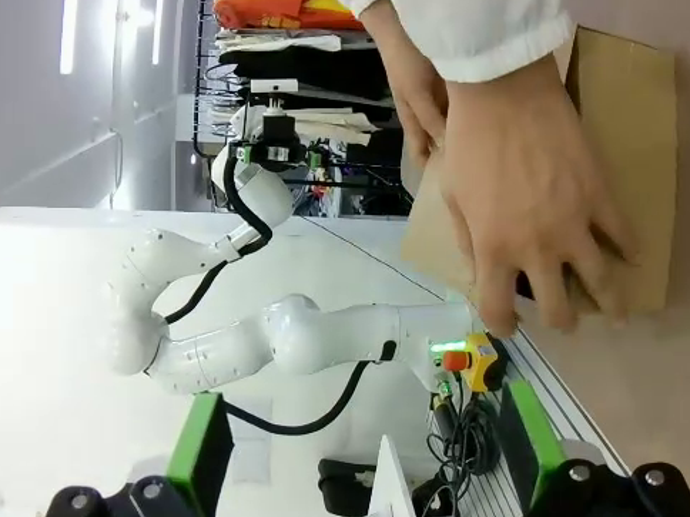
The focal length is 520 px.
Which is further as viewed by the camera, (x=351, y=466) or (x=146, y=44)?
(x=146, y=44)

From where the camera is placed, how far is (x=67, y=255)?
6.184 feet

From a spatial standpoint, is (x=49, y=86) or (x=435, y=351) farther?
(x=49, y=86)

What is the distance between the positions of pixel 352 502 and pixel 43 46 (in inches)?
117.77

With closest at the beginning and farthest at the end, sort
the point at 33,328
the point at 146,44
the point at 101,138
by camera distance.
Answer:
the point at 33,328 < the point at 101,138 < the point at 146,44

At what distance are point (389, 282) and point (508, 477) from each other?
1.18 metres

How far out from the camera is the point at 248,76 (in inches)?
77.38

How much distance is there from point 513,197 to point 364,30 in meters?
1.88

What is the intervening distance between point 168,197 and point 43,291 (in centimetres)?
458.4

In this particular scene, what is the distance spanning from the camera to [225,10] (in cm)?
182.0

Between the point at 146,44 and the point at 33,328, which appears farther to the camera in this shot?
the point at 146,44

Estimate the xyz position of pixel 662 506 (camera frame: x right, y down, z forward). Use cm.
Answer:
(6.3, 5.0, 8.1)

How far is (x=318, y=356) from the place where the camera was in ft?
2.98

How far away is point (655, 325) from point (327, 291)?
165.5cm

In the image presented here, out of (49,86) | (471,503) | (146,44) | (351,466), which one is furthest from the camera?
(146,44)

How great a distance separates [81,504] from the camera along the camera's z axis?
3.45 inches

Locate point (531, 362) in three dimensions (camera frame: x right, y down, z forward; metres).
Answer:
(0.289, 0.163, 0.757)

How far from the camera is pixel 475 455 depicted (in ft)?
2.96

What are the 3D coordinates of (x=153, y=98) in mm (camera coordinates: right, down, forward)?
(-2096, -1728, 5175)

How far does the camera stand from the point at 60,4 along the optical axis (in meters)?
2.63

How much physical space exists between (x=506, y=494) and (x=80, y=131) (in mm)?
3617

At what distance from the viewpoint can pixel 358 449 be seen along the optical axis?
244.4cm

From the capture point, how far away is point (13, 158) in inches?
94.23
